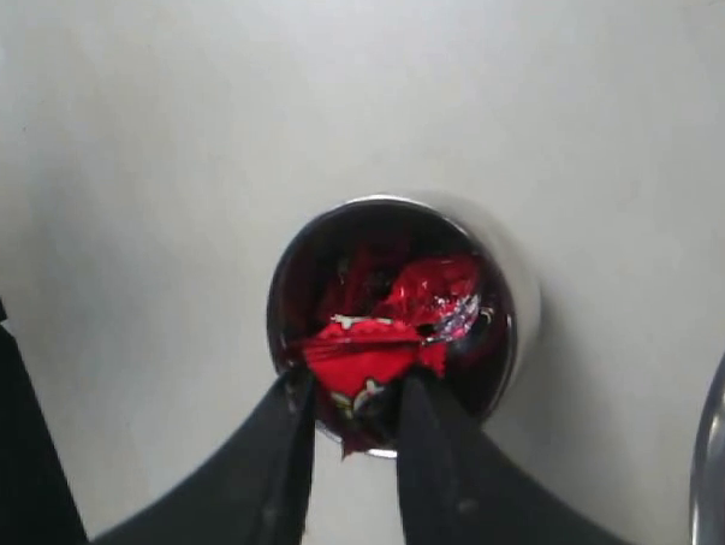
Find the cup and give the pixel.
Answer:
(523, 294)

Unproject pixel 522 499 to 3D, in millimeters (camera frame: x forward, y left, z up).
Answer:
(74, -20, -28)

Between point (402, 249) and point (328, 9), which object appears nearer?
point (402, 249)

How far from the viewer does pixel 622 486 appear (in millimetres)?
207

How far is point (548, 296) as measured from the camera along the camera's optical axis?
0.212m

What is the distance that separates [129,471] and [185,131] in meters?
0.156

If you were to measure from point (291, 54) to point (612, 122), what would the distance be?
126 mm

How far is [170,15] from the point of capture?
0.841 ft

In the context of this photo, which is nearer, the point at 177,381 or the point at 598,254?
the point at 598,254

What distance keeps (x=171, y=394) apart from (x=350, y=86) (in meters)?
0.155

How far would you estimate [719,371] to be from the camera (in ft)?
0.531

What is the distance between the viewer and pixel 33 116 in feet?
0.935

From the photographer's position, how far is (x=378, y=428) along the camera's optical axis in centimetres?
12.5

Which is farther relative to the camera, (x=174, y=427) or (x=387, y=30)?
(x=174, y=427)

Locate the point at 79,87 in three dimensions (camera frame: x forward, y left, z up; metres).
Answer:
(0.275, 0.131, 0.086)

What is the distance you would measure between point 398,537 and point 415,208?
148mm

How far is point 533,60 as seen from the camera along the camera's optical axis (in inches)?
8.21

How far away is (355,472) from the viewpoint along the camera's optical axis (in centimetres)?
24.0
